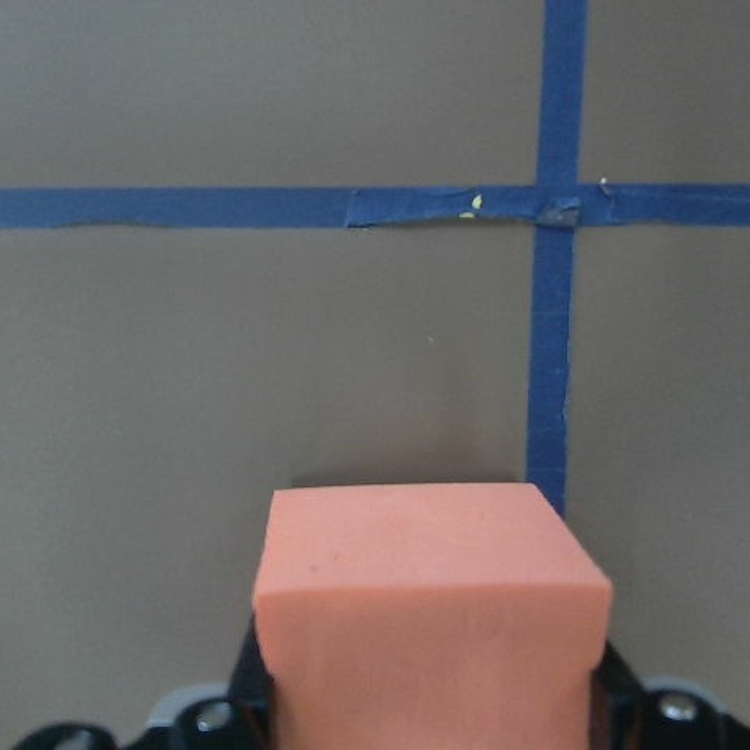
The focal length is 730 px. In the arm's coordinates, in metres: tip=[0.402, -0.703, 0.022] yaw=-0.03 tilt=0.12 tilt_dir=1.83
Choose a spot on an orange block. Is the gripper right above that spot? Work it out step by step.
Orange block: pixel (433, 616)
Spot straight below the gripper: (416, 638)
Error right in the image ≈ 0.001 m
Error up in the image ≈ 0.019 m
Image right, in the arm's axes = (cos(yaw), sin(yaw)) = (cos(-0.03), sin(-0.03)) = (1.000, -0.030)
Image up, in the arm's axes = (-sin(yaw), cos(yaw)) = (0.030, 1.000)
Move = error right × image right + error up × image up = 0.001 × (1.000, -0.030) + 0.019 × (0.030, 1.000) = (0.002, 0.019) m
New position = tip + move = (0.402, -0.703) + (0.002, 0.019) = (0.404, -0.684) m
Length of the move = √(0.002² + 0.019²) = 0.019 m
Lined up (within 0.02 m)? 0.019 < 0.02, so yes
